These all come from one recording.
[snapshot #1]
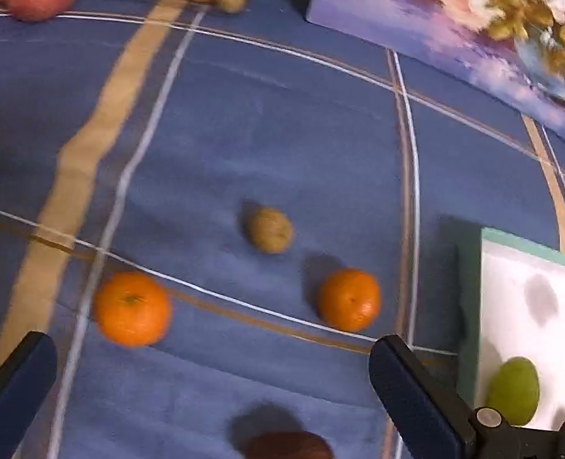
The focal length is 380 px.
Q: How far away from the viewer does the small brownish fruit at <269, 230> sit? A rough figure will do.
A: approximately 22 centimetres
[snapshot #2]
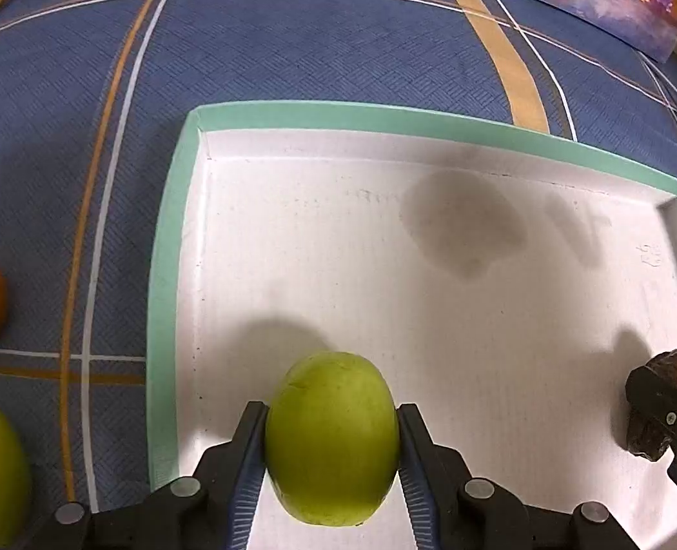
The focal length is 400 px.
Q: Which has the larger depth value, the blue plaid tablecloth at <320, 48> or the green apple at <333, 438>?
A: the blue plaid tablecloth
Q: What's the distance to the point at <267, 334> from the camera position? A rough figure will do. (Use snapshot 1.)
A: approximately 21 centimetres
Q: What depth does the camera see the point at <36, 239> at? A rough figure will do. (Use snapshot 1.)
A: approximately 19 centimetres
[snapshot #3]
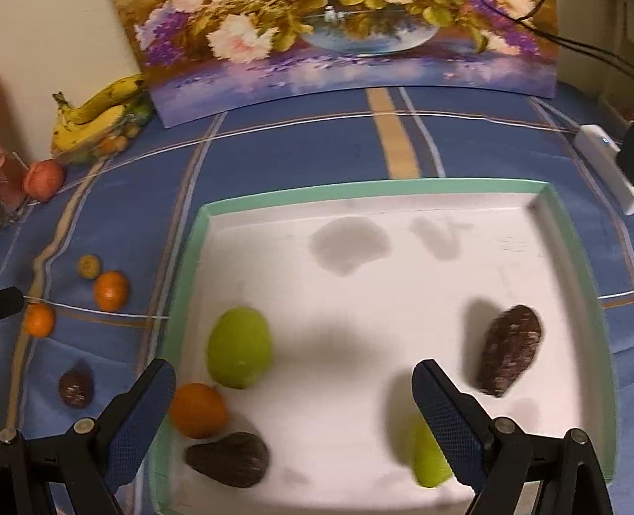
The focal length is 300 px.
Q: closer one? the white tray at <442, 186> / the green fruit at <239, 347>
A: the green fruit
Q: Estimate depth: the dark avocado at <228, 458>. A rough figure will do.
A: approximately 13 centimetres
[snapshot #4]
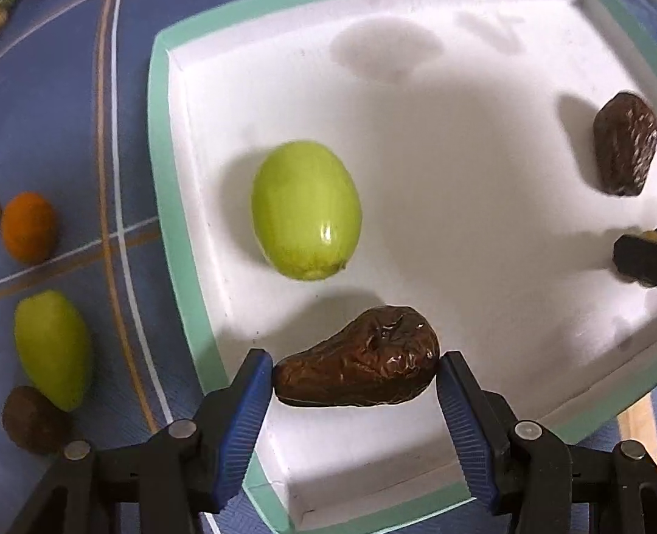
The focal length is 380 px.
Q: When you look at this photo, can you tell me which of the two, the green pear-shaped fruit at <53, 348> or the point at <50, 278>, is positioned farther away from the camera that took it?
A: the point at <50, 278>
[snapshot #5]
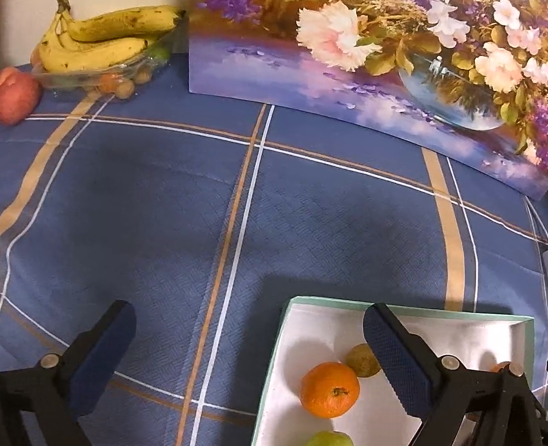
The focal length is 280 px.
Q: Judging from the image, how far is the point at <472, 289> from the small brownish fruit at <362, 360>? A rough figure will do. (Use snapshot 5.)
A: approximately 15 centimetres
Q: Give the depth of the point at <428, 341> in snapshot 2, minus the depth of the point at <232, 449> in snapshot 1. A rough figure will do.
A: -3 centimetres
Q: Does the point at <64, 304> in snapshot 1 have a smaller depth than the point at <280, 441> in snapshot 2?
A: nope
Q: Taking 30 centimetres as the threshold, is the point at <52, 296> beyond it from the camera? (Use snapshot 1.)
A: nope
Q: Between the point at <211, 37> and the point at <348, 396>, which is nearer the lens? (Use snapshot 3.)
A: the point at <348, 396>
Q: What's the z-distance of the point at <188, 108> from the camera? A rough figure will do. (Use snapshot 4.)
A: approximately 17 centimetres
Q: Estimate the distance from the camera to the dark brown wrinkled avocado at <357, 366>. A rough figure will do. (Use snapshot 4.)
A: approximately 11 centimetres
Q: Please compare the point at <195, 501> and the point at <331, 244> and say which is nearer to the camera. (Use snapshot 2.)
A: the point at <195, 501>
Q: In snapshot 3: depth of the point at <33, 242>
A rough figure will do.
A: approximately 33 centimetres
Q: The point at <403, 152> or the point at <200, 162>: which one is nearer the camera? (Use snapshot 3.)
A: the point at <403, 152>
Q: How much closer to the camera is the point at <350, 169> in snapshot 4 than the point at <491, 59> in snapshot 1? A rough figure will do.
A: 19 centimetres
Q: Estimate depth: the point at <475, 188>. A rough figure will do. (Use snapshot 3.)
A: approximately 21 centimetres
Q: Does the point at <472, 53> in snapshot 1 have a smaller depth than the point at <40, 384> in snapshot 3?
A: nope
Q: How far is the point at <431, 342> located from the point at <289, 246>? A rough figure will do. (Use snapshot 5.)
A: approximately 15 centimetres
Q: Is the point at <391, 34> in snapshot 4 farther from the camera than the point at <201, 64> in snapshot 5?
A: nope
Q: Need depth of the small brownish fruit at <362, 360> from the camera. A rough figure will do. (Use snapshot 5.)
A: approximately 16 centimetres
